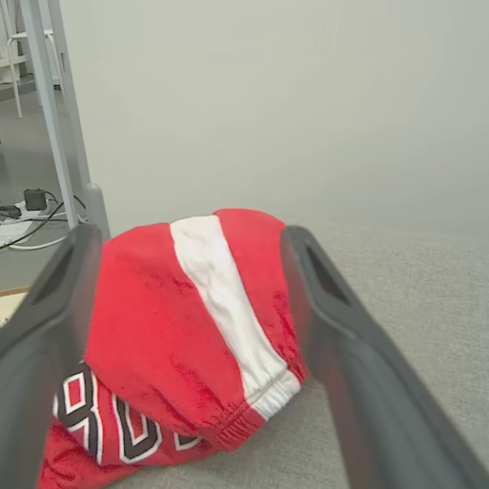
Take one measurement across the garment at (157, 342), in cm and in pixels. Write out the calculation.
Physical span ≈ 14.5 cm
Opposite edges: (134, 229), (182, 461)
Span in the image = √((182 - 134)² + (461 - 229)²) = 237 px
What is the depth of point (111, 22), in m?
0.804
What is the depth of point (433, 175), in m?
0.685
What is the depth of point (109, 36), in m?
0.817
